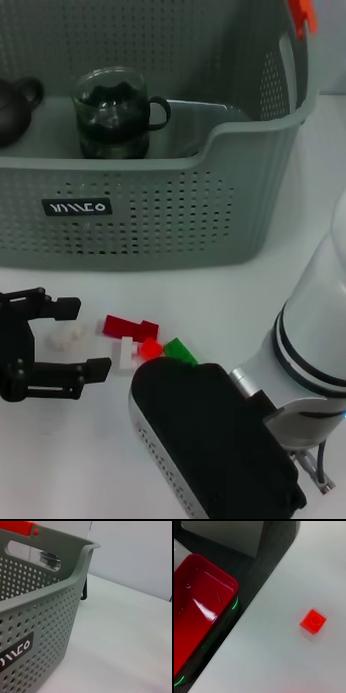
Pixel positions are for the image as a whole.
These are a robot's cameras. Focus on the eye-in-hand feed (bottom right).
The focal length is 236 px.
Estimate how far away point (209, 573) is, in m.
0.73
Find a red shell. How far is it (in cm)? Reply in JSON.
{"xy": [183, 637], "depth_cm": 71.8}
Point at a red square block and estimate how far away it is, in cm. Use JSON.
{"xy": [312, 621], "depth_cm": 20.1}
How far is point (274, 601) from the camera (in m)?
0.21
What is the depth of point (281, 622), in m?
0.20
